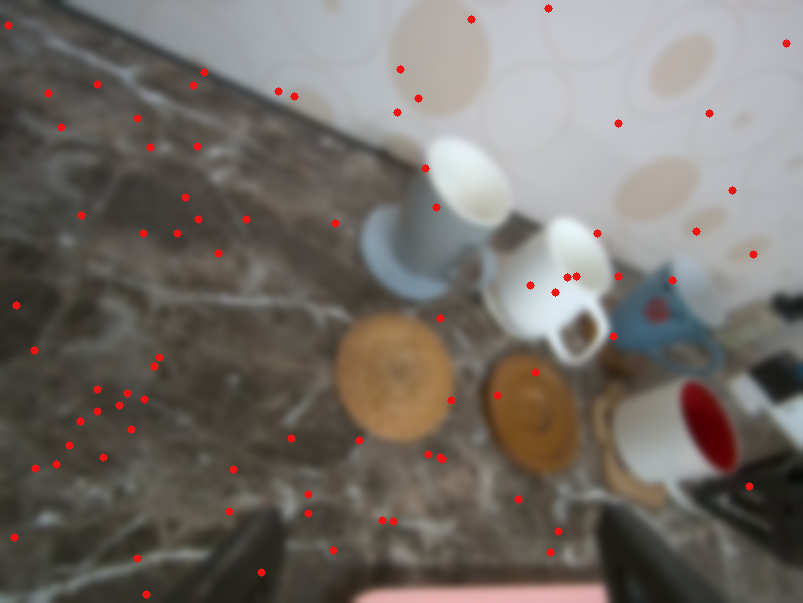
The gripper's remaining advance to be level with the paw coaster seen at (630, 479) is 8 inches.
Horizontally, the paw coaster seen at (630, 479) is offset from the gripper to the right.
